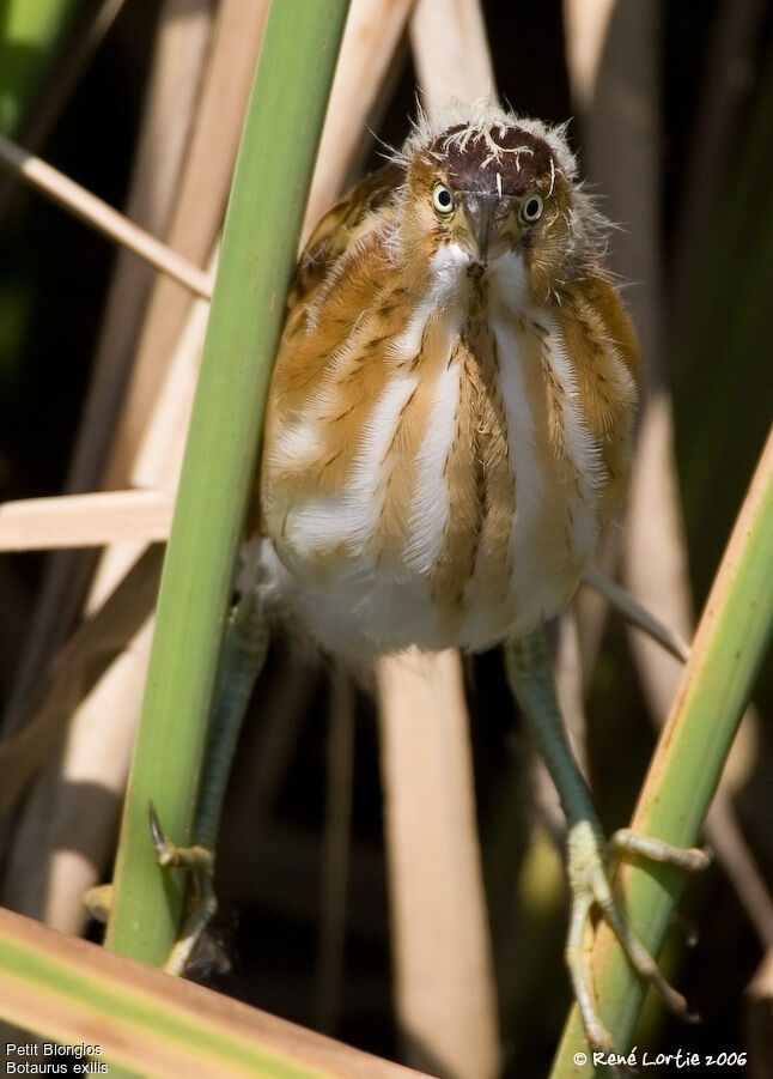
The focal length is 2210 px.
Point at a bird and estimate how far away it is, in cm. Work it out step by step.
Location: (456, 437)
Edge pixels: (420, 114), (592, 1041)
Span in the image = sqrt((592 - 420)^2 + (1041 - 114)^2) = 943 px
True span: about 19.0 cm
Distance = focal length * true span / span in the image = 2210 * 19.0 / 943 = 44.5 cm
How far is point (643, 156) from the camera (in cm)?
53.7
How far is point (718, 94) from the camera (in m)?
0.576
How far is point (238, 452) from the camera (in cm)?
37.9
